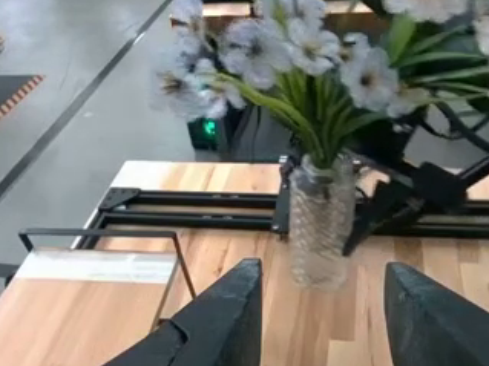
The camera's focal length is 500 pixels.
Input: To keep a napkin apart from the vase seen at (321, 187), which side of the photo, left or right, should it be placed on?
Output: left
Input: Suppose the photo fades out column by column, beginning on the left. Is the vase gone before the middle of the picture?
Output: no
